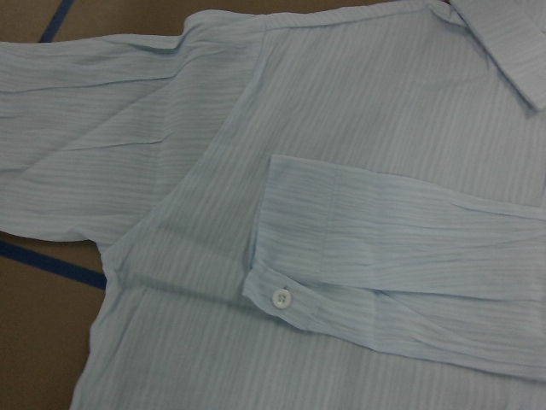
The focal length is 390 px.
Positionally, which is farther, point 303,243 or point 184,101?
point 184,101

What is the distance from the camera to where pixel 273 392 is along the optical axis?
246 millimetres

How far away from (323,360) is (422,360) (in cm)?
6.2

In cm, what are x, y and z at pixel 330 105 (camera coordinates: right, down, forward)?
(4.3, -7.6, 30.3)

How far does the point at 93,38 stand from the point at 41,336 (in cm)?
23.2

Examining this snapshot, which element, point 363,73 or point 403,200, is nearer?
point 403,200

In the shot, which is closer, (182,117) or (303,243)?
(303,243)

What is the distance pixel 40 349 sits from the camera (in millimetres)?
256

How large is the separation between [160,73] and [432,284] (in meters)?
0.256

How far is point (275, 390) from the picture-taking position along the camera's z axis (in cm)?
24.7

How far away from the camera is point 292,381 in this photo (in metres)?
0.248

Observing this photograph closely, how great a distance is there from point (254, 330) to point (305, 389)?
0.156ft

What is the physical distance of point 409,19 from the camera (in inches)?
12.81

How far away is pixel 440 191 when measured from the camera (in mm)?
283

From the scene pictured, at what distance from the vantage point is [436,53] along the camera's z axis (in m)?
0.316

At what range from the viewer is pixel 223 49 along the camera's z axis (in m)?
0.319

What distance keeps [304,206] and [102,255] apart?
144 mm

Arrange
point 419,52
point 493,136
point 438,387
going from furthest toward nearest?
point 419,52, point 493,136, point 438,387

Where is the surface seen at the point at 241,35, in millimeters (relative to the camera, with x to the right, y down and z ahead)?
(-26, -137, 322)

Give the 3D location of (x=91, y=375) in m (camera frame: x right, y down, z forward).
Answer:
(-0.115, 0.108, 0.248)

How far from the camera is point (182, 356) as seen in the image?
253 mm

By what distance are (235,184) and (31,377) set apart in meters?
0.182

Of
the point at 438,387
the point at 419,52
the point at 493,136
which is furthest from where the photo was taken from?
the point at 419,52
